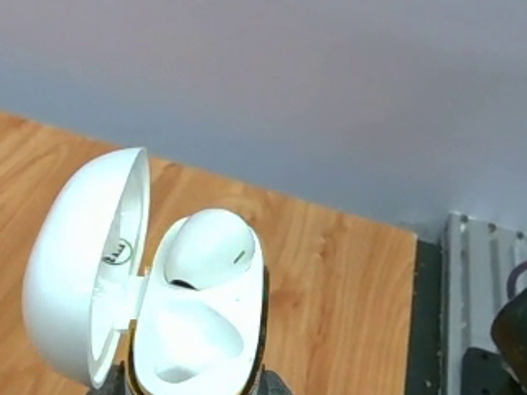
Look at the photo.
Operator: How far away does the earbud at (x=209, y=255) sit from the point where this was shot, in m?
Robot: Roughly 0.133 m.
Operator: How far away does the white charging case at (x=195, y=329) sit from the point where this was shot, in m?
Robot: Roughly 0.123 m.
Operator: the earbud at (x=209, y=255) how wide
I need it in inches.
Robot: About 0.6 in.
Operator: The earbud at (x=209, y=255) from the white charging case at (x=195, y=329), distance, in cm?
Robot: The distance is about 1.7 cm.
